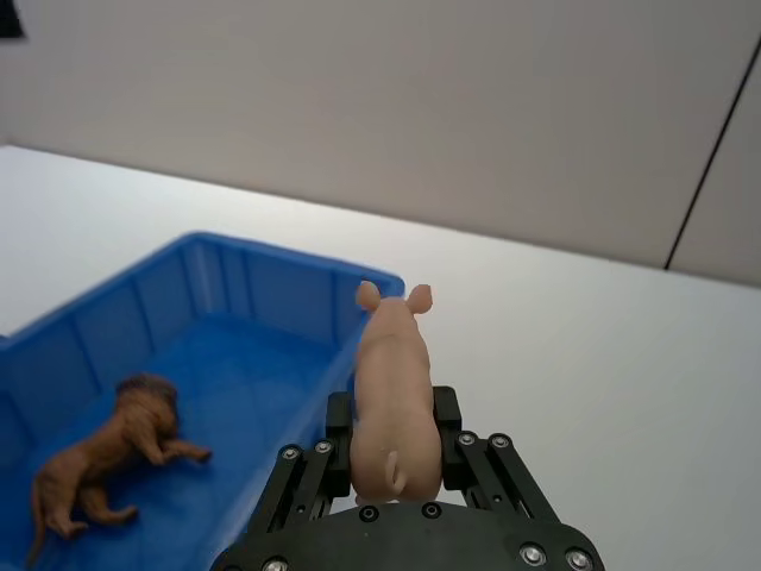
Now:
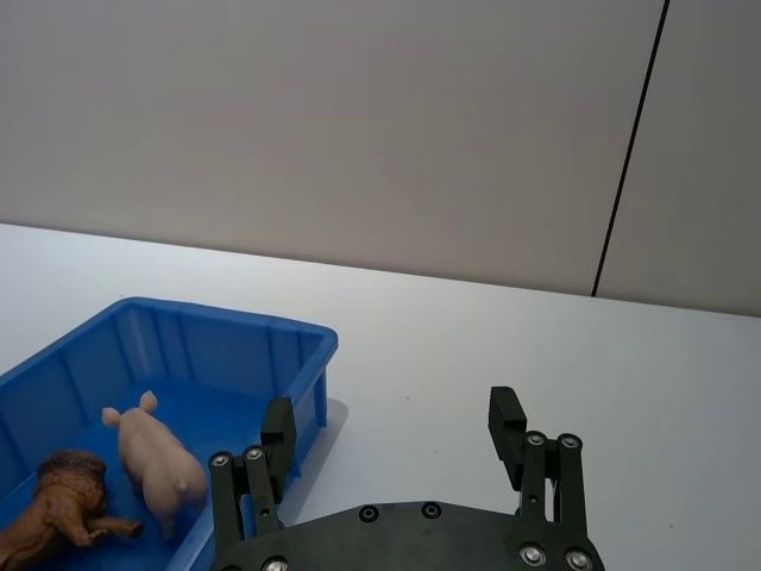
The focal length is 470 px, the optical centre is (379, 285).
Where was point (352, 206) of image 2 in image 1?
[417, 156]
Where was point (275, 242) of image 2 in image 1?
[334, 189]
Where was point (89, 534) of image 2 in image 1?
[163, 454]
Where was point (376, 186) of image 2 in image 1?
[444, 136]
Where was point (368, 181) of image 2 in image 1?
[436, 131]
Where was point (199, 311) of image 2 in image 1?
[265, 249]
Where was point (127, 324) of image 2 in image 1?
[194, 257]
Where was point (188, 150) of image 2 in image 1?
[253, 88]
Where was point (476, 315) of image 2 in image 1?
[539, 279]
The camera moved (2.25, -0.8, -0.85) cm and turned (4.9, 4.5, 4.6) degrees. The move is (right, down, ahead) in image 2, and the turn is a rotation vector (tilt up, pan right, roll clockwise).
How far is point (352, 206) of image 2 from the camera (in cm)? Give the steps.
Same point in image 1: (417, 156)
Lens distortion: small
With the camera's turn undone = (417, 156) rotated by (-4.9, -4.5, -4.6) degrees = (371, 197)
Parallax in x = 371 − 352 = 19 px
Pixels from centre = 371 − 379 = -8 px
Depth = (focal length × move right − pixels from centre × move ahead) ÷ parallax = (470 × 2.25 − (-8) × (-0.85)) ÷ 19 = (1057.5 − 6.8) ÷ 19 = 1050.7 ÷ 19 = 55.3 cm
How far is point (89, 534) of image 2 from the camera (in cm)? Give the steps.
Same point in image 1: (163, 454)
Lens distortion: small
With the camera's turn undone = (163, 454) rotated by (-4.9, -4.5, -4.6) degrees = (124, 529)
Parallax in x = 124 − 89 = 35 px
Pixels from centre = 124 − 379 = -255 px
Depth = (focal length × move right − pixels from centre × move ahead) ÷ parallax = (470 × 2.25 − (-255) × (-0.85)) ÷ 35 = (1057.5 − 216.75) ÷ 35 = 840.75 ÷ 35 = 24.0 cm
